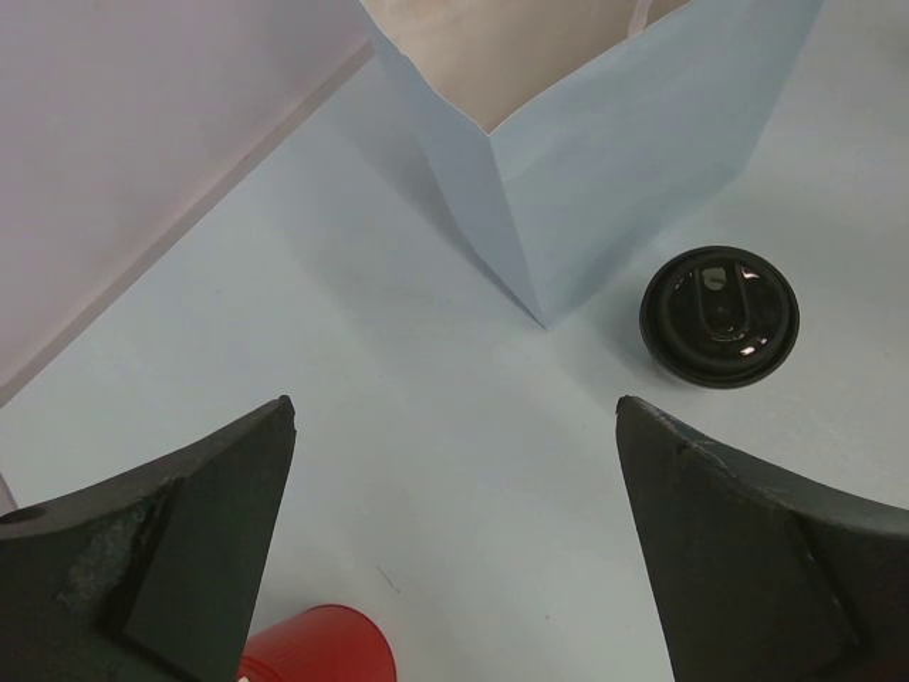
Is the list [the round black sip lid at (717, 309), the red cup at (327, 645)] already sorted by image x from smallest to largest, with x growing rightward? Format: JSON
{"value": "no"}

If the red cup at (327, 645) were shoved straight away from the round black sip lid at (717, 309), which way would it slide in the camera's view, right or left? Format: JSON
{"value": "left"}

